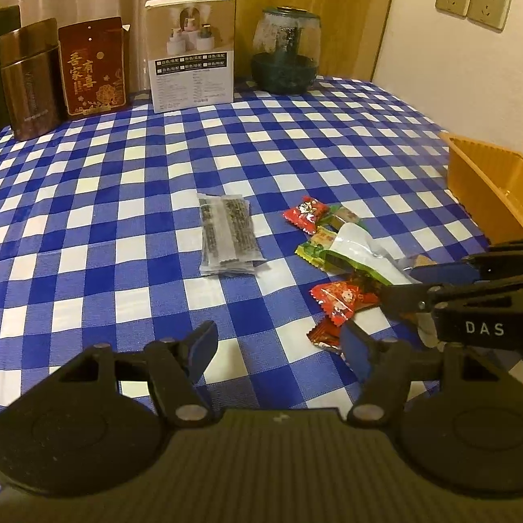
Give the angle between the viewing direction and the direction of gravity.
39 deg
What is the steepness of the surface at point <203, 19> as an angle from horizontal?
89 deg
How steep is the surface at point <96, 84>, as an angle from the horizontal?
89 deg
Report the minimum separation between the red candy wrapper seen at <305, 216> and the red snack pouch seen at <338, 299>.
6 cm
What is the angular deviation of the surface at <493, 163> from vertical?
16 deg
